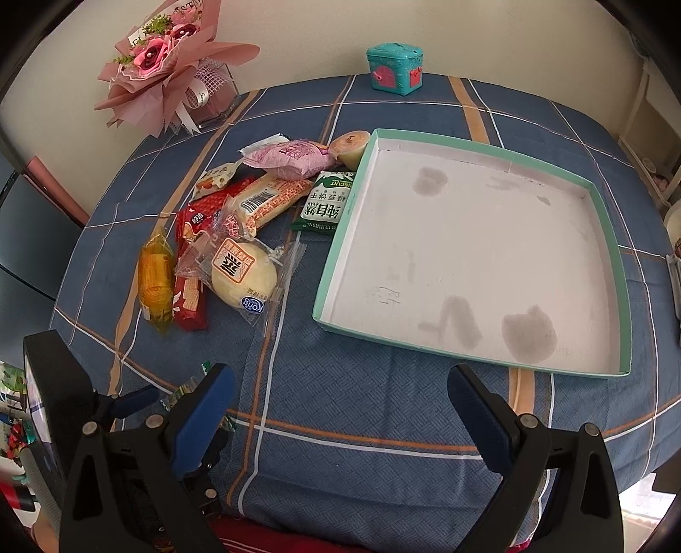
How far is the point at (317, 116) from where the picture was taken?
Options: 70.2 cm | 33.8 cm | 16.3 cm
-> 33.8 cm
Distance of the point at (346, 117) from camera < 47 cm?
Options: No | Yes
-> Yes
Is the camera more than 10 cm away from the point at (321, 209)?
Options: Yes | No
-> Yes
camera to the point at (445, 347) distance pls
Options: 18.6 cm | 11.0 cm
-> 18.6 cm
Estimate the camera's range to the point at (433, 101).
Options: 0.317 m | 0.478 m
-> 0.317 m
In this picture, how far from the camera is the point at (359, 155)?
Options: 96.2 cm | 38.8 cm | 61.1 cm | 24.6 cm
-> 24.6 cm
